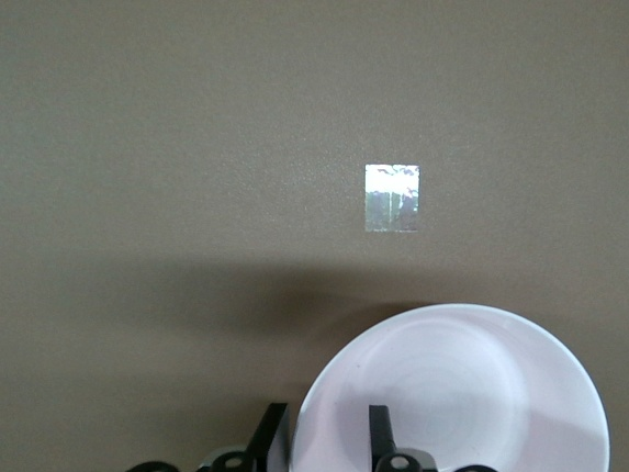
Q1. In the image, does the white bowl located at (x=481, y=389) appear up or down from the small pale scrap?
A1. Down.

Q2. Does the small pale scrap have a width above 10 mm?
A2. Yes.

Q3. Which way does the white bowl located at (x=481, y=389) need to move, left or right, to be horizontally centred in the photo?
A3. Left.

